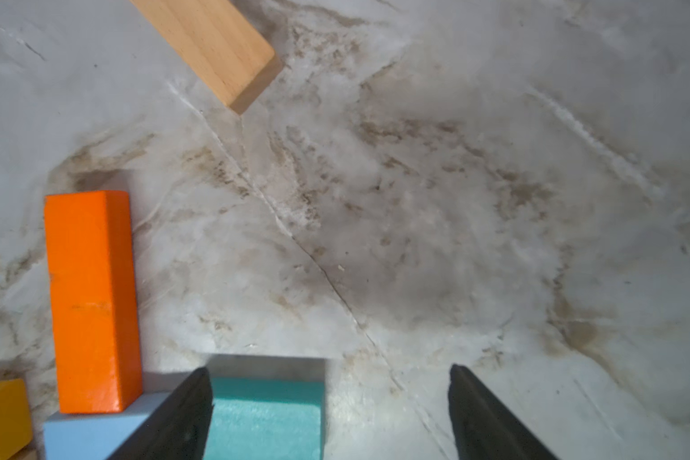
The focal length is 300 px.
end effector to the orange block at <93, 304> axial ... 3.4 cm
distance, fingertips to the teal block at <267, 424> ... 5.0 cm
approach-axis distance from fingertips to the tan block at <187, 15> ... 8.0 cm
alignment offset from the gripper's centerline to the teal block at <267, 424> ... 2.7 cm to the left, then 4.0 cm down
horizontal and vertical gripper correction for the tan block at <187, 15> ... 6.0 cm to the left, then 10.0 cm up
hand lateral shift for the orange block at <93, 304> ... 10.2 cm to the left
